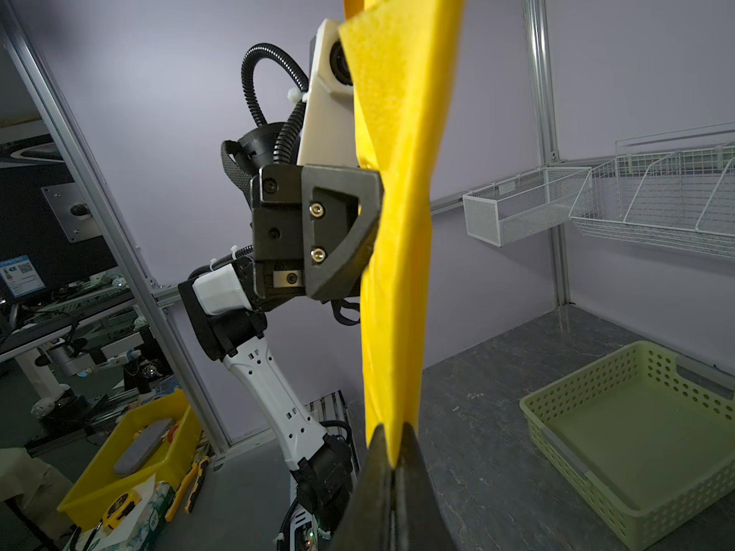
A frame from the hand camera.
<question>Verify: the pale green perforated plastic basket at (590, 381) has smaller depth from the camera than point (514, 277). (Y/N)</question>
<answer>Y</answer>
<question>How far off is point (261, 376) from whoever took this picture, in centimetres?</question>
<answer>49.3</answer>
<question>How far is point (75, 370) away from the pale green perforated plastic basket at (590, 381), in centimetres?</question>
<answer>106.0</answer>
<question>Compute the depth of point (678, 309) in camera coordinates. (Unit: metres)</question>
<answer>0.617</answer>
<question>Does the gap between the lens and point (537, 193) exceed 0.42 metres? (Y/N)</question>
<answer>Y</answer>
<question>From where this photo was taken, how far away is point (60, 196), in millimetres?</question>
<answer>691</answer>
